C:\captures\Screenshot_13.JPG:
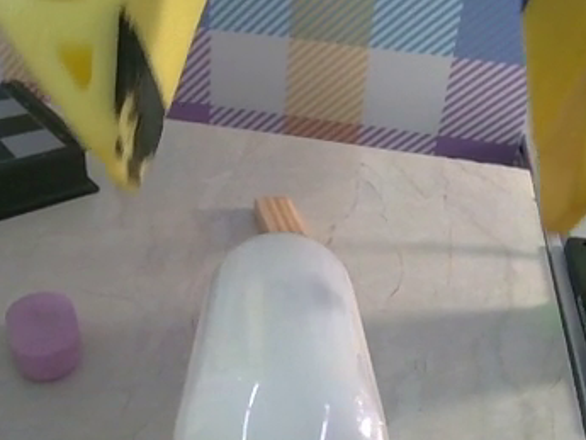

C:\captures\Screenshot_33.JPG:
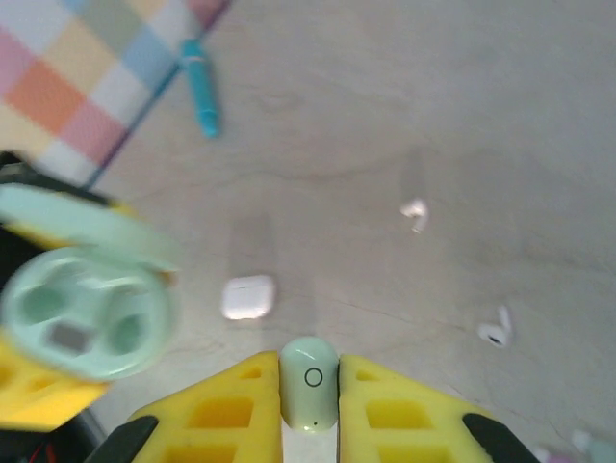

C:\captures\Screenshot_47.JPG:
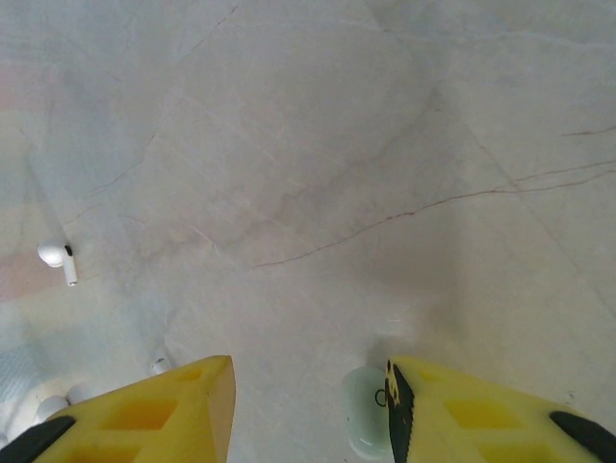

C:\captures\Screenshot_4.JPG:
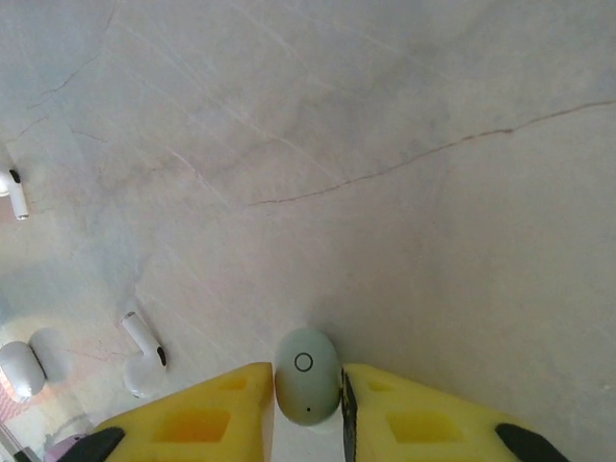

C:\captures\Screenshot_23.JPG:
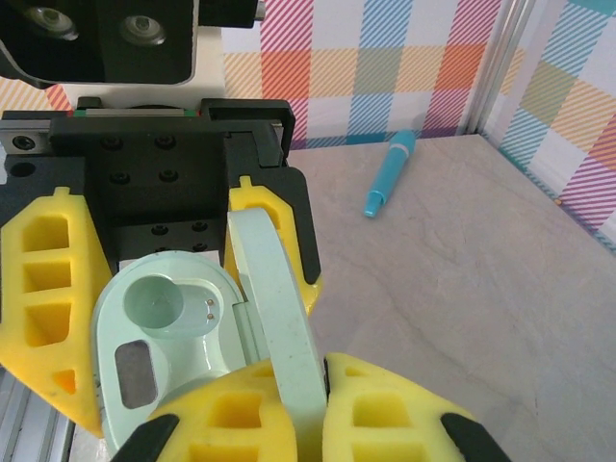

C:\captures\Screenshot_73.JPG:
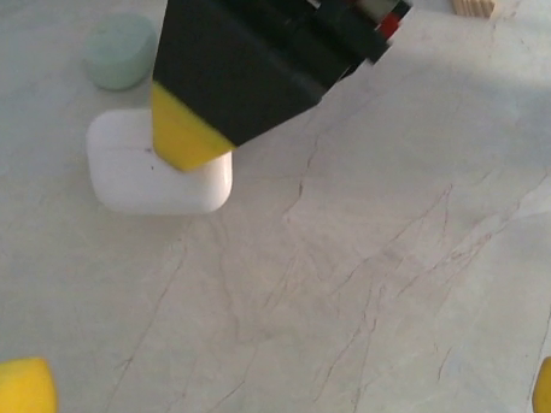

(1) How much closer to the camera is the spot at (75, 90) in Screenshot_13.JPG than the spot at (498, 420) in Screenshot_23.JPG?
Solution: 282 millimeters
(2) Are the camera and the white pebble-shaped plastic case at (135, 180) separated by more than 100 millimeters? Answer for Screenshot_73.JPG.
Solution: Yes
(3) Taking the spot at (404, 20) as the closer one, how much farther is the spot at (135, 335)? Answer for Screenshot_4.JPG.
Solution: About 92 millimeters
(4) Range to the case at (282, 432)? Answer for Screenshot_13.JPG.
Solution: About 57 millimeters
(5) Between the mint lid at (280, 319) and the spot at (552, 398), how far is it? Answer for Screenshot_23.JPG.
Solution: About 442 millimeters
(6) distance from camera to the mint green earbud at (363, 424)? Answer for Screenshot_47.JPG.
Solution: About 102 millimeters
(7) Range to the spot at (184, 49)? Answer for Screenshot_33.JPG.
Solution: About 648 millimeters
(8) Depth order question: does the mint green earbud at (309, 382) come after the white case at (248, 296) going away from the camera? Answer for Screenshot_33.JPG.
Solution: No
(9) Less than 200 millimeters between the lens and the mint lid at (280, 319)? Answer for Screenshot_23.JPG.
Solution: Yes
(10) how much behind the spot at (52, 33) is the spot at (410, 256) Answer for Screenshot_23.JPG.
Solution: About 435 millimeters
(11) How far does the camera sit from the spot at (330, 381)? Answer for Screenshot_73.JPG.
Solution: About 205 millimeters
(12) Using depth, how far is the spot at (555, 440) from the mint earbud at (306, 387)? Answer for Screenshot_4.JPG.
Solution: About 46 millimeters
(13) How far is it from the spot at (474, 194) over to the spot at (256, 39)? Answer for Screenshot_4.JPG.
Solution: About 55 millimeters
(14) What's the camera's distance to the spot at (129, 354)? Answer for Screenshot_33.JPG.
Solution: About 122 millimeters
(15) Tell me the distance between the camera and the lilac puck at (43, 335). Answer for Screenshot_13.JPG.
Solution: About 383 millimeters
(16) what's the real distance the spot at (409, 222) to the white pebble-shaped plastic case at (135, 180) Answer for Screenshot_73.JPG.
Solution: About 146 millimeters
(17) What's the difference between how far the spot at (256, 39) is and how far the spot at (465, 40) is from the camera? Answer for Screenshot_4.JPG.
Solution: About 24 millimeters
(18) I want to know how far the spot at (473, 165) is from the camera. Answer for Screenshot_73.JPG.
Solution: About 284 millimeters
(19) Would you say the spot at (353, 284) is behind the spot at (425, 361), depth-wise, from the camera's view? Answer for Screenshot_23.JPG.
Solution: Yes
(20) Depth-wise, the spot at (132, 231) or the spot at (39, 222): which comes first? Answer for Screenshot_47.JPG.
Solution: The spot at (132, 231)
